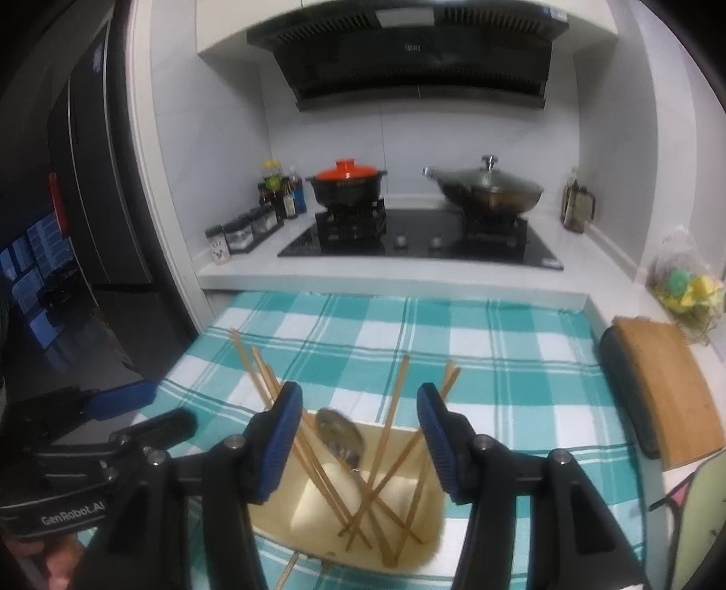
1. What's nearer the camera in this picture, the spot at pixel 305,132 or the spot at pixel 183,276?
spot at pixel 183,276
2. The spot at pixel 333,163 vs the spot at pixel 407,331, which is nearer the lens?
spot at pixel 407,331
3. Estimate the distance between the camera and the spot at pixel 586,225. (Unit: cm) Just the number.
71.3
4. How far away from the viewer does the spot at pixel 418,170 sit? (Unit: cm) Just the number.
93.8
5. Tell me the distance from the viewpoint to the spot at pixel 173,351. (Unit: cm) Just the number.
93.9
6. Judging from the image, how far is the spot at pixel 407,331 from the spot at pixel 418,170? (Unit: cm) Just the number.
72.4
7. Compute the norm of the vector from the spot at pixel 333,163 to the spot at pixel 173,351. (Unit: cm) Just the number.
99.4
